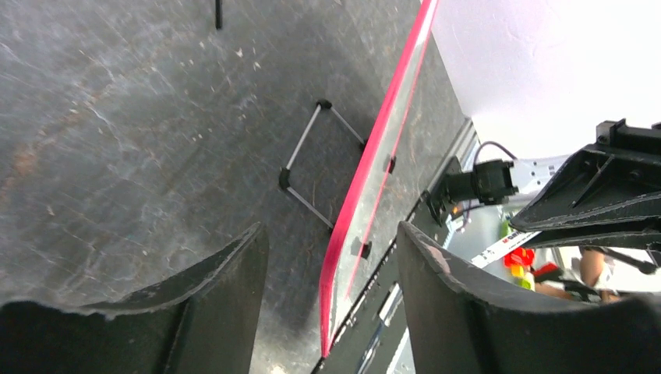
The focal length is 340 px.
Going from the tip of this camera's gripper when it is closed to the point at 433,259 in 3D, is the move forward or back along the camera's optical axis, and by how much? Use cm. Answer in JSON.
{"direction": "back", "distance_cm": 5.1}

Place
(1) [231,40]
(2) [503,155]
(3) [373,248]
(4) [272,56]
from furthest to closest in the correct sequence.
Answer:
(2) [503,155]
(3) [373,248]
(4) [272,56]
(1) [231,40]

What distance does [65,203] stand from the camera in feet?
0.811

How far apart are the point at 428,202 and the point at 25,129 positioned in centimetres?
59.2

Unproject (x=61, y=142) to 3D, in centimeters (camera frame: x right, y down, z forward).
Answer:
(-20.7, -3.5, 25.1)

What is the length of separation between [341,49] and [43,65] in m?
0.385

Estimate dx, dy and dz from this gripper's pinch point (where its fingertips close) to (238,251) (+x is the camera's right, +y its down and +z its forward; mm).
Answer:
(-29, 1, -43)

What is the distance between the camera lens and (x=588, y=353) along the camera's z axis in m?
0.037

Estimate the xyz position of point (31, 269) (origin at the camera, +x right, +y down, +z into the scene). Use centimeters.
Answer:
(-20.8, 5.6, 22.9)

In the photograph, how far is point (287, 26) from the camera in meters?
0.449

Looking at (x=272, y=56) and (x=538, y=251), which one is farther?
(x=538, y=251)

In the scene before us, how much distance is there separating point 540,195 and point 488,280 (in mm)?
192

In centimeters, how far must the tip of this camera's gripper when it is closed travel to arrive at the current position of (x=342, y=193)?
33.4

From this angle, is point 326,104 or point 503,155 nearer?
point 326,104

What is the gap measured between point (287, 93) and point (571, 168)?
31.8 centimetres

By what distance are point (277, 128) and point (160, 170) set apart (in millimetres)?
150

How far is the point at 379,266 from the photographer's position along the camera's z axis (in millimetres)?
523

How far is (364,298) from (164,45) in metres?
0.395

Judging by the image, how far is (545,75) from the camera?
2.602ft

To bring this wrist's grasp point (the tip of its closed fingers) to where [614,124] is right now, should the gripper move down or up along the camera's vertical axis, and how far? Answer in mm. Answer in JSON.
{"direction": "up", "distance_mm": 63}

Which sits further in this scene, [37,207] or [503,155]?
[503,155]

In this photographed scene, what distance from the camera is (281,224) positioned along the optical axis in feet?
1.292

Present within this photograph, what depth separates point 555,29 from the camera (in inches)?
28.95

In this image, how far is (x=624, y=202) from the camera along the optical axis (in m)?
0.204

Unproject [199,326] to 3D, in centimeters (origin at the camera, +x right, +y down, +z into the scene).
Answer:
(-2.9, 2.9, 7.1)

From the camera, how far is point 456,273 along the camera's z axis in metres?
0.089

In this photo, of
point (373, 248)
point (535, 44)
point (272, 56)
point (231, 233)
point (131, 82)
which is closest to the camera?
point (131, 82)
